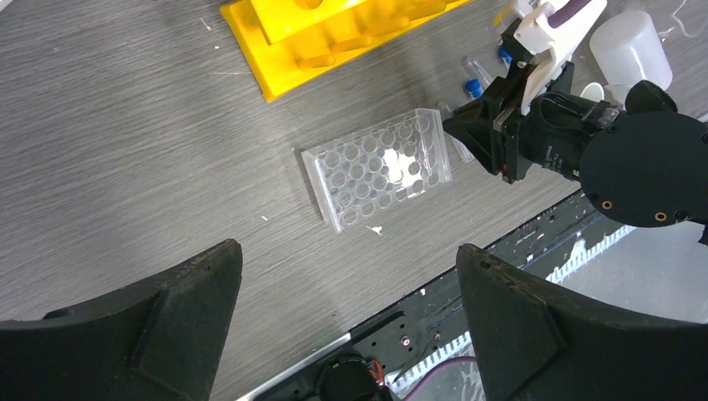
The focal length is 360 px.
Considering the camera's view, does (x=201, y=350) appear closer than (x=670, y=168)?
Yes

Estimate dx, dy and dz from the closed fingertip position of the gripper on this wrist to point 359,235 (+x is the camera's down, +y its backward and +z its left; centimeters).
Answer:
(1.7, -23.6, -0.9)

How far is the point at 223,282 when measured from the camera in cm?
12.7

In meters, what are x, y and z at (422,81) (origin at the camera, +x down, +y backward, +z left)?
(-0.123, -0.364, -0.069)

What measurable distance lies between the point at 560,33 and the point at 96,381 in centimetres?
24.8

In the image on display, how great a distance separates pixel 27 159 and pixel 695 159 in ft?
1.31

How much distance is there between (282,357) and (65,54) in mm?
329

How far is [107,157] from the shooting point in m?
0.27

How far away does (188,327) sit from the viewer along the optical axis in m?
0.10

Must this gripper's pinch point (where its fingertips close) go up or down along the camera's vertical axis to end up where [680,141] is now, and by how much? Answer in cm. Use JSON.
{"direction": "up", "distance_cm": 4.6}

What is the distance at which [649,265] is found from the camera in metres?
0.65

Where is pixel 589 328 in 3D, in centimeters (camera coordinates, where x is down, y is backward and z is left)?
(2.3, -6.5, -4.3)

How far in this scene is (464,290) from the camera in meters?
0.14

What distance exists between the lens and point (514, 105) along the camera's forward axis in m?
0.26

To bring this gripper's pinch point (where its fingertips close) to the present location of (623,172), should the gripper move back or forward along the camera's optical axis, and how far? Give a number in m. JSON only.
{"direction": "forward", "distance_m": 0.030}

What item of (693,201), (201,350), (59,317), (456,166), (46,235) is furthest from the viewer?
(456,166)

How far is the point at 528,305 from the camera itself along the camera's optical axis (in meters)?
0.09

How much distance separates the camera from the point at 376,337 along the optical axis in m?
0.42

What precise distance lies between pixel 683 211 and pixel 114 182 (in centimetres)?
36.0

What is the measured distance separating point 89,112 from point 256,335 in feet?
0.81

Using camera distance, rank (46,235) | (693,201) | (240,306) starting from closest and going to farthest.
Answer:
(693,201) < (46,235) < (240,306)

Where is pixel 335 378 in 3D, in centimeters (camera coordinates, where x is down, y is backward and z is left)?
(18.9, -38.7, 2.0)

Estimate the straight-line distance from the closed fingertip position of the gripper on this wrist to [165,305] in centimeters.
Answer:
7.5

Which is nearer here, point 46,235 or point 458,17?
point 46,235

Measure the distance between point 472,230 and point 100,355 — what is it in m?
0.43

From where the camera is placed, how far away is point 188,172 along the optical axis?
0.30 meters

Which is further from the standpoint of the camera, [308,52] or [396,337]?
[396,337]
